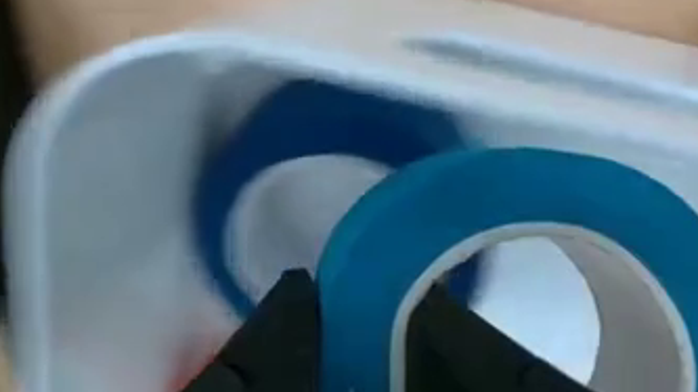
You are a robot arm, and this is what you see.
Which would the camera see as farther away: the surface at x=298, y=237 or the surface at x=573, y=177? Format: JSON
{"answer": "surface at x=298, y=237"}
Which of the surface at x=378, y=139 or the surface at x=365, y=288 is the shorter distance from the camera? Format: JSON
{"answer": "surface at x=365, y=288"}
Say whether the surface at x=518, y=204 is located less than 16 cm from the camera that shot this. Format: JSON
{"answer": true}
Please tell me the depth of the surface at x=386, y=275 as seen from the camera. Use centimeters. Format: JSON
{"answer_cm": 9.2}
What's the distance from my viewpoint to the surface at x=642, y=13? Use centimeters. Format: JSON
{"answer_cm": 13.9}
